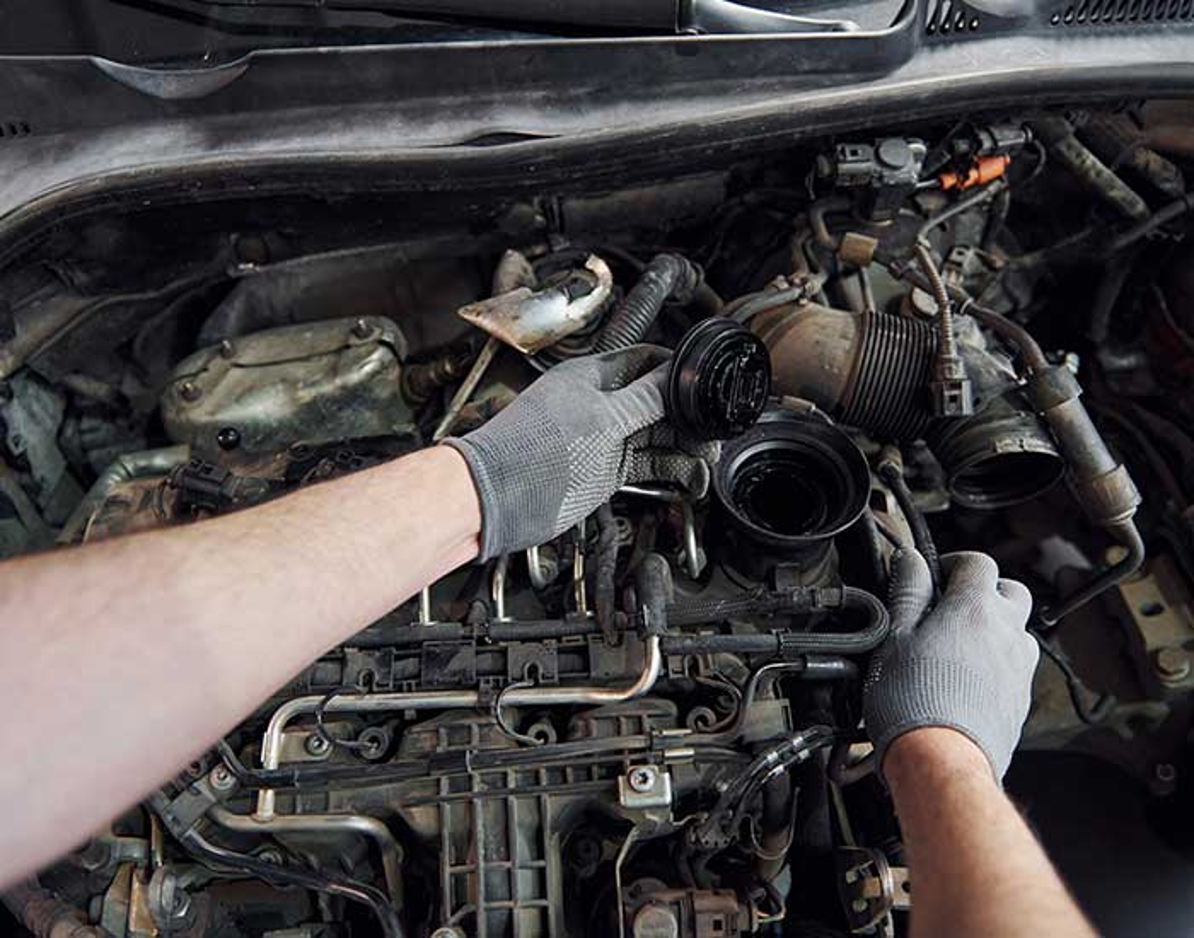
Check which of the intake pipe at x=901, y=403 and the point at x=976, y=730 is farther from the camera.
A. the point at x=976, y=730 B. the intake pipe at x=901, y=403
B

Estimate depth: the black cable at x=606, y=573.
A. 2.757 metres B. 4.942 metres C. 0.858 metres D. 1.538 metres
C

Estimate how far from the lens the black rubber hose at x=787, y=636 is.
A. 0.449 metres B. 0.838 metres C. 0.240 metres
B

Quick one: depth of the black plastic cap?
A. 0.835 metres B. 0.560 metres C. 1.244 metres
A

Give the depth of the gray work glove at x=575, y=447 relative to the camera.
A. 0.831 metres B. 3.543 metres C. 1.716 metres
A

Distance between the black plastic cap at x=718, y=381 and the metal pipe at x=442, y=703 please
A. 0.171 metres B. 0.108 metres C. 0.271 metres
C

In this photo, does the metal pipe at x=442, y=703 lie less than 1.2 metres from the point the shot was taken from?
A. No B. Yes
B

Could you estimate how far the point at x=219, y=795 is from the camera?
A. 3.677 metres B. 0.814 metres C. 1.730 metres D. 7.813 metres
B

